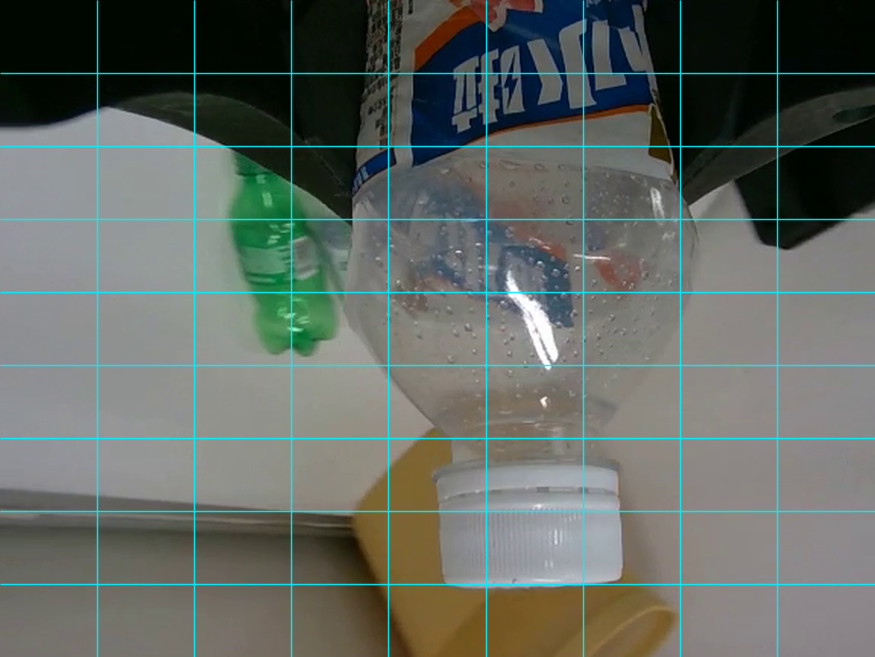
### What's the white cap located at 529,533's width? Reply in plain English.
A gripper closing on the white cap located at 529,533 needs an opening of about 19 mm.

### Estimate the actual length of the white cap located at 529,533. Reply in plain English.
Based on the photo, the length of the white cap located at 529,533 is estimated at 30 mm.

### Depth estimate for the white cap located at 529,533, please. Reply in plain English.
The depth of the white cap located at 529,533 is 91 mm.

